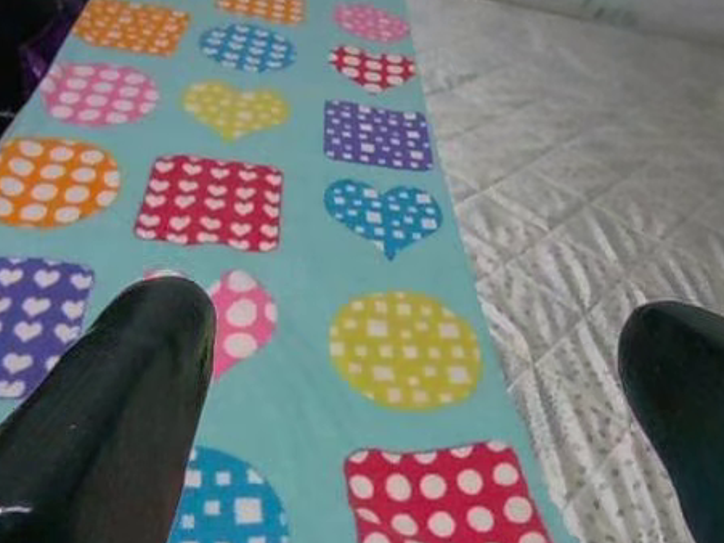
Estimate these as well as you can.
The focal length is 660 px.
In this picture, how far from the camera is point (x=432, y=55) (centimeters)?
The depth is 98 centimeters.
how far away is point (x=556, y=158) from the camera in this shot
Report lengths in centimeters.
83 centimeters.
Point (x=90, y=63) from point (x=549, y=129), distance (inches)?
Around 23 inches, point to point.
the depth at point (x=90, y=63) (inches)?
About 30 inches from the camera.
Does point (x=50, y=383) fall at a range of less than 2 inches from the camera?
nope
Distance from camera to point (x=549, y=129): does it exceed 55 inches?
nope
